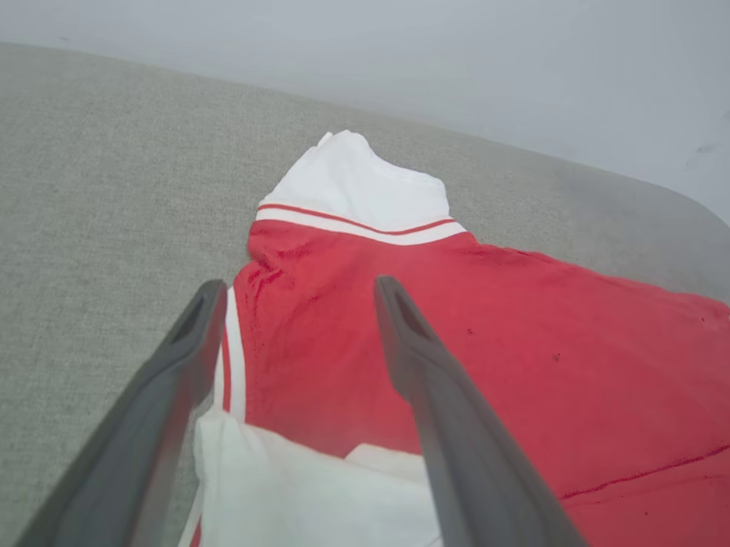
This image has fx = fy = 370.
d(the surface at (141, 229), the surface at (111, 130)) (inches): 4.3
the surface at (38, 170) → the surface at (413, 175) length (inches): 11.0
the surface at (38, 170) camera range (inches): 8.5
